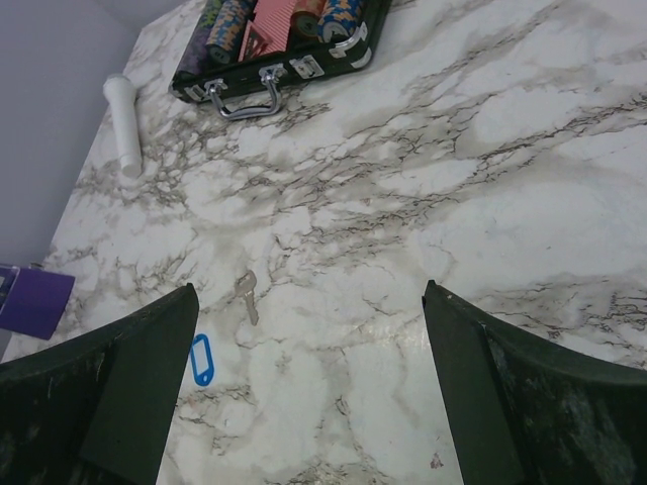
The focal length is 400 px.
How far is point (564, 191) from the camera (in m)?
0.233
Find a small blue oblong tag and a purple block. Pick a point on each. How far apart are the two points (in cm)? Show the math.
Small blue oblong tag: at (203, 366), depth ≈ 35.3 cm
Purple block: at (36, 295), depth ≈ 52.7 cm
Gap across the image ≈ 28.2 cm
Depth gap = 52.7 - 35.3 = 17.4 cm
Distance = √(gap across the image² + depth gap²) = √(28.2² + 17.4²) = 33.1 cm
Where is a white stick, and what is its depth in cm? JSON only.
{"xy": [117, 86], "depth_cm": 63.5}
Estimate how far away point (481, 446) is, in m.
0.098
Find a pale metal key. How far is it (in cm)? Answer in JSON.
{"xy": [246, 285], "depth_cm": 35.8}
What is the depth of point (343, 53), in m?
0.349
